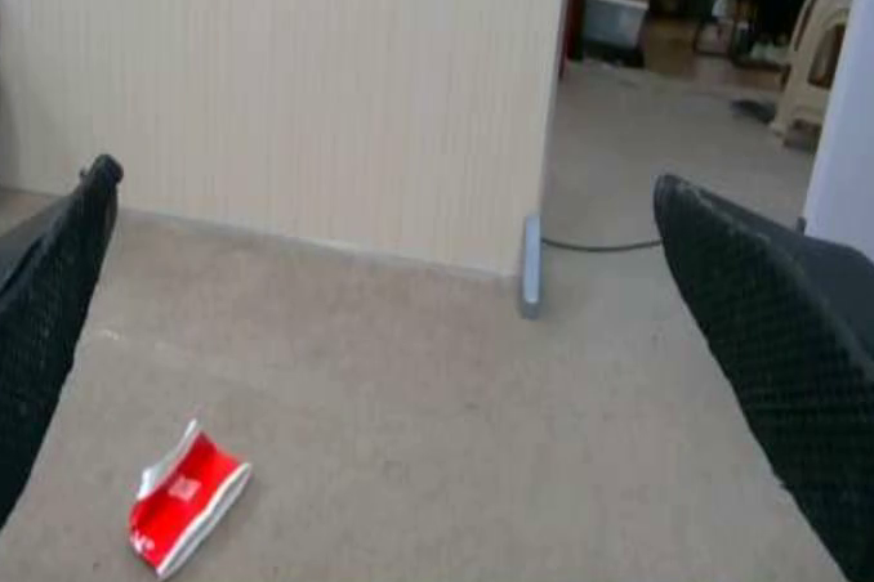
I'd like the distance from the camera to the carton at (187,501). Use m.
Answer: Approx. 0.718 m
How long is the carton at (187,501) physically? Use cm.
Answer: Approx. 15.1 cm
